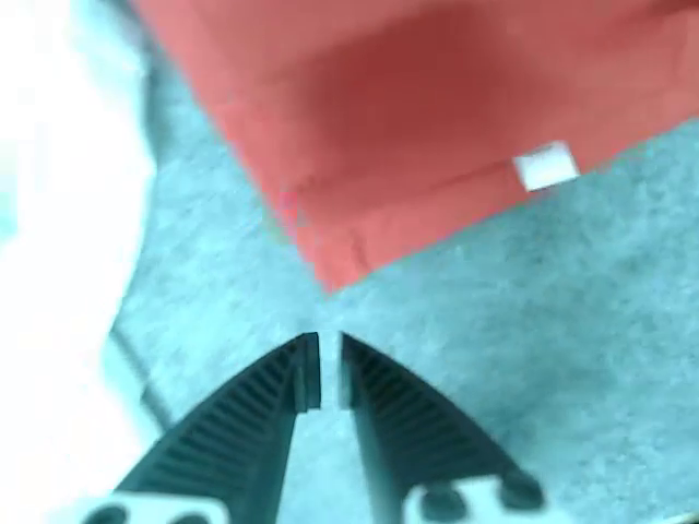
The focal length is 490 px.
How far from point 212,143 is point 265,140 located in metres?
0.02

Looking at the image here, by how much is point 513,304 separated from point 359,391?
0.11 m

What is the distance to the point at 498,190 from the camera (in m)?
0.18

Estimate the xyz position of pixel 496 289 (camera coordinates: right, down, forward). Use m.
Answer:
(0.059, 0.010, 0.195)

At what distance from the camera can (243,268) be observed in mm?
194

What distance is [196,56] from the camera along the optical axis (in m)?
0.17

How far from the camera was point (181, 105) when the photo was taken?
17.5cm

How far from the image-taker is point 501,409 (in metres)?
0.21

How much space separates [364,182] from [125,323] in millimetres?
113

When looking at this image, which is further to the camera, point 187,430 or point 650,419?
point 650,419

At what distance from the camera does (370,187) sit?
7.12 inches

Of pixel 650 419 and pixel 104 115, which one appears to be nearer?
pixel 104 115

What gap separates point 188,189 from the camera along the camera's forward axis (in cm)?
18.4

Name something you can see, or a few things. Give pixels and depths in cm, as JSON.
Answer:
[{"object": "crumpled white shirt", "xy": [55, 218], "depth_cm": 16.0}]

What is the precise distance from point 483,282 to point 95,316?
0.14 meters

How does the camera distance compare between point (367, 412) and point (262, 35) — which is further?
point (262, 35)

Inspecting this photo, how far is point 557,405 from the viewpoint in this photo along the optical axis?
0.691ft

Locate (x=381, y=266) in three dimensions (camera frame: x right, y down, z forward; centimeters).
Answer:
(1.3, 0.1, 19.3)
